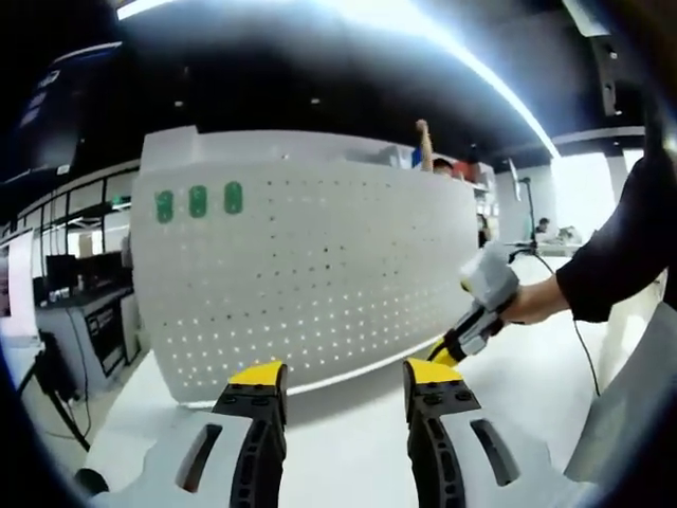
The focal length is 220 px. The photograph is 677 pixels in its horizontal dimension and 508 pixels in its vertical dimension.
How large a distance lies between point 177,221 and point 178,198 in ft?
0.105

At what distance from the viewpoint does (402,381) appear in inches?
13.04

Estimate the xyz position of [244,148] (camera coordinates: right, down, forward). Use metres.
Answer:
(-1.237, -1.383, 2.417)

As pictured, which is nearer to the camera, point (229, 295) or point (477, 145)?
point (229, 295)

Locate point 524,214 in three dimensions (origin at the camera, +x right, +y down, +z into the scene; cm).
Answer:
(413.8, -99.4, 381.3)

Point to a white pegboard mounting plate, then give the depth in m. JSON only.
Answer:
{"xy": [317, 275], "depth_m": 0.332}

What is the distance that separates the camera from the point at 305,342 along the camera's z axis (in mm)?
327

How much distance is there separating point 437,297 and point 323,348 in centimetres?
26.6

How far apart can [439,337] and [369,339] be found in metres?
0.198

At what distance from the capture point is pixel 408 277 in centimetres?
40.9

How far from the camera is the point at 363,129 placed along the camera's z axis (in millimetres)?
2847

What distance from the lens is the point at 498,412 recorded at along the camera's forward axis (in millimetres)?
195

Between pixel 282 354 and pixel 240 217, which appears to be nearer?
pixel 240 217

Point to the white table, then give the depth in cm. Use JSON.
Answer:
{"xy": [349, 423], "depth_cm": 24.5}

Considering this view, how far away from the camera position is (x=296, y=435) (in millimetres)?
223

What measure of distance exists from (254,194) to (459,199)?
1.467 feet

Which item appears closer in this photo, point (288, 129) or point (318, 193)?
point (318, 193)

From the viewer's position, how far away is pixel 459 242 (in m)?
0.477

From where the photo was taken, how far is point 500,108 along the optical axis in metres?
2.184
